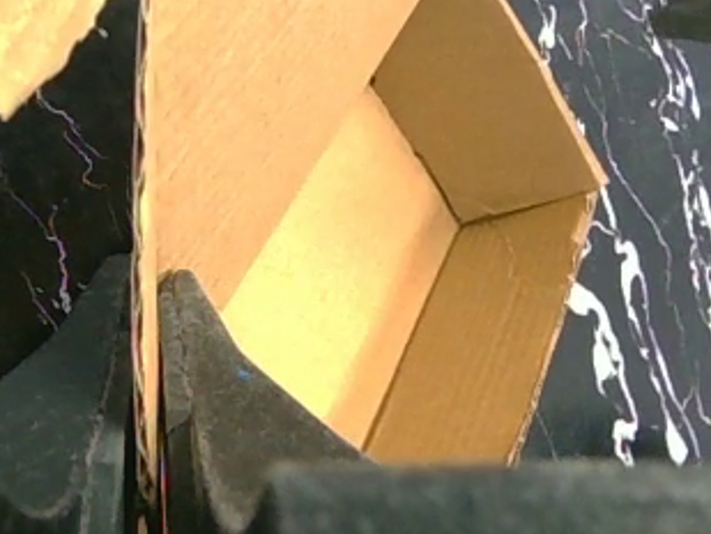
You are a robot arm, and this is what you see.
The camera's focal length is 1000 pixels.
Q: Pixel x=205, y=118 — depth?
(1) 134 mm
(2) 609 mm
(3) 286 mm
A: (1)
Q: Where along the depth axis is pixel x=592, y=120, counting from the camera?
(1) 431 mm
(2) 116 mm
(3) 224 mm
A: (1)
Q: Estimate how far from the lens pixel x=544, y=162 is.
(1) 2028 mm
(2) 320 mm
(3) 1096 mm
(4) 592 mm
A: (2)
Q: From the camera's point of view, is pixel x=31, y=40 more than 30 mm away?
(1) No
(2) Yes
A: (2)
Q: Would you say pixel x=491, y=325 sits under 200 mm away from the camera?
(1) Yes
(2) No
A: (2)
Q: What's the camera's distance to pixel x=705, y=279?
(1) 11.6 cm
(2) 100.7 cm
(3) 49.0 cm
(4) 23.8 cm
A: (3)
